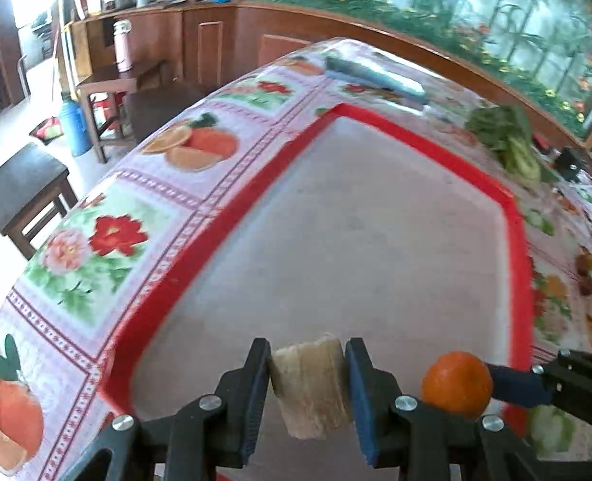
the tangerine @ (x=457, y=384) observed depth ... 4 inches.
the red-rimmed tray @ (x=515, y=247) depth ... 8 inches.
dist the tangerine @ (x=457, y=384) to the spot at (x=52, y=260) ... 9 inches.
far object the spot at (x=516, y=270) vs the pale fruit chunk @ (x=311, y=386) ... The spot at (x=516, y=270).
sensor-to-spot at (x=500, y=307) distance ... 7 inches.
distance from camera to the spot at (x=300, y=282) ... 7 inches.
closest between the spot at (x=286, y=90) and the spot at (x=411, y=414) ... The spot at (x=411, y=414).
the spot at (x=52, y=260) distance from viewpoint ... 6 inches.
